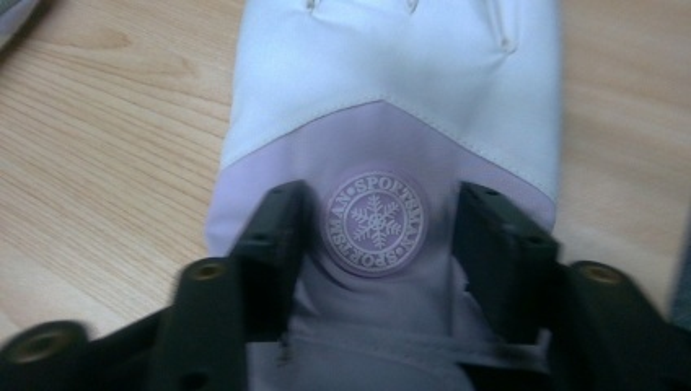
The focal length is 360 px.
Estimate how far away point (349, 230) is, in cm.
9.5
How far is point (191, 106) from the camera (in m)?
0.14
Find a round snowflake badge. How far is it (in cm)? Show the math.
Location: (377, 220)
Opposite edges: (374, 173), (374, 276)
Apparent size = 276 - 173 = 103 px
Actual size ~ 2.7 cm
Distance = focal length * actual size / apparent size = 360 * 2.7 / 103 = 9.4 cm
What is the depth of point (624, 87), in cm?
12.8
